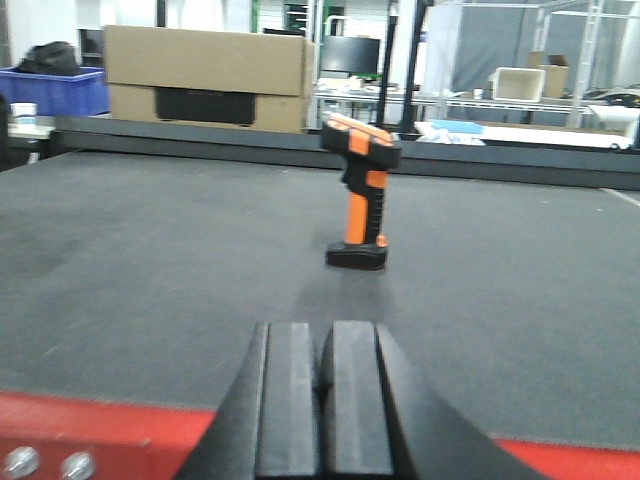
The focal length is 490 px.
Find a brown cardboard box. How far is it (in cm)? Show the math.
Location: (254, 67)
Edges: (106, 72), (310, 85)
Apparent span = sqrt((310 - 106)^2 + (85 - 72)^2) = 204 px
True span: about 48.0 cm
Distance = focal length * true span / apparent span = 490 * 48.0 / 204 = 115.3 cm
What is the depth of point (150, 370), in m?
0.391
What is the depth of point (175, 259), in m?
0.601
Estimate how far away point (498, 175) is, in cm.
114.1
